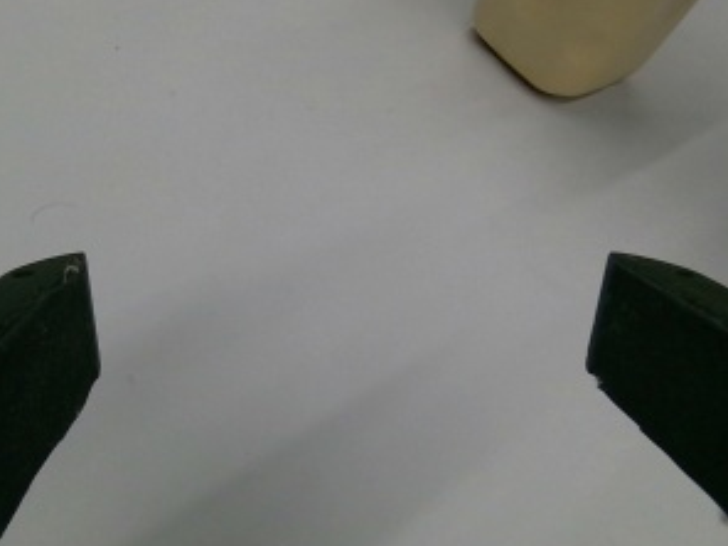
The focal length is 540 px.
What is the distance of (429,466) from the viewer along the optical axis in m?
0.174

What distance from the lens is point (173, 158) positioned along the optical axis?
218mm

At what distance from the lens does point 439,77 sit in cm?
29.3

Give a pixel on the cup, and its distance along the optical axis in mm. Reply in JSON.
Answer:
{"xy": [576, 38], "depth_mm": 269}

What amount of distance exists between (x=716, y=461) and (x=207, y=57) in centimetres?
25.7

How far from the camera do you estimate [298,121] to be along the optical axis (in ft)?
0.814

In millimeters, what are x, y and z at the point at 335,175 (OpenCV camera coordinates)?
(-13, -43, 235)

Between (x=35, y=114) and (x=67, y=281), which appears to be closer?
(x=67, y=281)

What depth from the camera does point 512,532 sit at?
170mm

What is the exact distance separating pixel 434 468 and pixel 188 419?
3.15 inches

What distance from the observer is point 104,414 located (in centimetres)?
15.6

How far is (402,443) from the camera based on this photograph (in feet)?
0.577

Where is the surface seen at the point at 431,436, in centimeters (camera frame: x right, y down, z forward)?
(2.2, 5.4, 18.0)

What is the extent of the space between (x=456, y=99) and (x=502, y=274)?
10.9cm

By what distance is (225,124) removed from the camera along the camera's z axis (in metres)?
0.236

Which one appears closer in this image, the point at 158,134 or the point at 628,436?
the point at 628,436

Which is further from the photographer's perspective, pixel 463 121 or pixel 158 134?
pixel 463 121
